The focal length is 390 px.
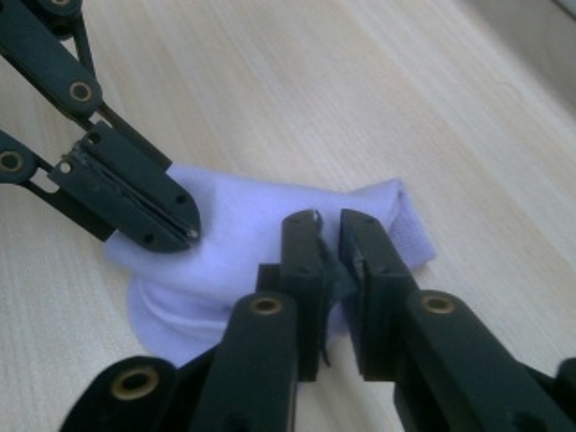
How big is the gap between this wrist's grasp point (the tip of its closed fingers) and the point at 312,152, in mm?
53

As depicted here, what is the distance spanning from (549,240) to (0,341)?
0.196 meters

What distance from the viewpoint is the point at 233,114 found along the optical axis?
0.166 metres

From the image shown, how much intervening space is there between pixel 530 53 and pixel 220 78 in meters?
0.130

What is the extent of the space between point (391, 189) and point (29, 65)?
0.098 m

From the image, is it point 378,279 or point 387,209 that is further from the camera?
point 387,209

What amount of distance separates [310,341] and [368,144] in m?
0.099

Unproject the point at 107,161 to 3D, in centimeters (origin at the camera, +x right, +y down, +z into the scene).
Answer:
(-4.6, -1.4, 9.9)

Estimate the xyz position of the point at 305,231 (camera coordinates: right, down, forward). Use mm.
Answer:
(4, 3, 88)

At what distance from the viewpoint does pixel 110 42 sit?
7.54 inches

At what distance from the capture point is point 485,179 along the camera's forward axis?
14.1 cm

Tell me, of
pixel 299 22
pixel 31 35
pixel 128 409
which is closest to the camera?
pixel 128 409

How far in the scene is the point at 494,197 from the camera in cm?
13.8

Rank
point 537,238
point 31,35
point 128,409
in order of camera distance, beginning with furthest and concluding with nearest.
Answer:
point 537,238 > point 31,35 > point 128,409

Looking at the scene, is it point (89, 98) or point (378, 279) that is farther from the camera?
point (89, 98)

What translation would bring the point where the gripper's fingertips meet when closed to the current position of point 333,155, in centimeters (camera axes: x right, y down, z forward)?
(0.8, -3.0, 4.0)

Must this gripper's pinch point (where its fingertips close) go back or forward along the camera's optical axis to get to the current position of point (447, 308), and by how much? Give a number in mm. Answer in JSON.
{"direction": "back", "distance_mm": 48}

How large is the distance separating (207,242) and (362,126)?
0.278 feet

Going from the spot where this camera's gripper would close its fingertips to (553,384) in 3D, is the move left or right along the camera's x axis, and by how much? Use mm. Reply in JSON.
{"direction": "right", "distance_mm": 27}

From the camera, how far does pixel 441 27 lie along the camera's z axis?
16.8 cm

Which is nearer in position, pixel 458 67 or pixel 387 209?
pixel 387 209

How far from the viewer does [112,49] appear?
0.190m

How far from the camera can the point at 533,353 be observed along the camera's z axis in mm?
119

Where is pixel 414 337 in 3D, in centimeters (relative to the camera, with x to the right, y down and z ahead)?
(2.0, 1.9, 6.1)

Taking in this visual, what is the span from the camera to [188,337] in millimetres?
113

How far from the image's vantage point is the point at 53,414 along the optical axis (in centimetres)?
13.0
